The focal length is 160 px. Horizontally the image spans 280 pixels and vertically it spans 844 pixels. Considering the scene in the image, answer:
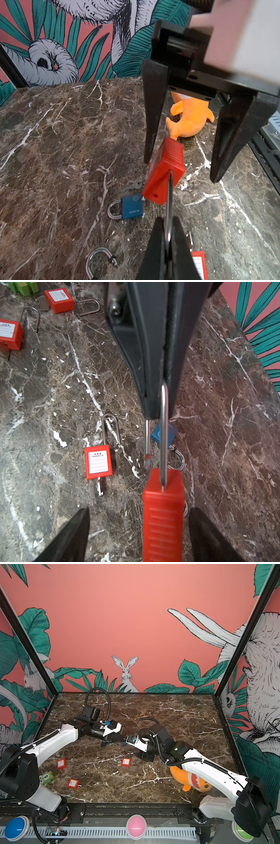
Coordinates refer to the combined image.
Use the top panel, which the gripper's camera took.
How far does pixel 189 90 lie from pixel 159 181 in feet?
0.285

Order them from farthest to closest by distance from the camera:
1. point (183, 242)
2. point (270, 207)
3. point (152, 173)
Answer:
1. point (270, 207)
2. point (152, 173)
3. point (183, 242)

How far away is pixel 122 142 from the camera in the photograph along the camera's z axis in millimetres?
409

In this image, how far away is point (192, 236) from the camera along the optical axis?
0.822 feet

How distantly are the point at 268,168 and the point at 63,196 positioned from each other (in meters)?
0.422

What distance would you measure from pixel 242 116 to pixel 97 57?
2.167 feet

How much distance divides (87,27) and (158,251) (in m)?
0.689

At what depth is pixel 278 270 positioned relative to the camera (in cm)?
20.0

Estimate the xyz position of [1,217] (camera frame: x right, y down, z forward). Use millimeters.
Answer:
(-248, 132, 341)

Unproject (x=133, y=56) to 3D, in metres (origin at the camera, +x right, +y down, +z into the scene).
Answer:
(-0.022, -0.319, 0.645)

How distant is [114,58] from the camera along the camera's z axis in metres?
0.654

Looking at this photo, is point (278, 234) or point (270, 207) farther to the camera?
point (270, 207)

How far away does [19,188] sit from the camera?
0.375 metres

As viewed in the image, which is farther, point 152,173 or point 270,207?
point 270,207

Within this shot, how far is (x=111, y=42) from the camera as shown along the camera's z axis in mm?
615

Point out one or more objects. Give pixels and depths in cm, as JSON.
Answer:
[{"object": "small key", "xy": [134, 187], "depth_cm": 32.4}, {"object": "blue padlock", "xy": [130, 207], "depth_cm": 28.9}]

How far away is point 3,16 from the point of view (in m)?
0.577

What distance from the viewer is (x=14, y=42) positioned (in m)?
0.631
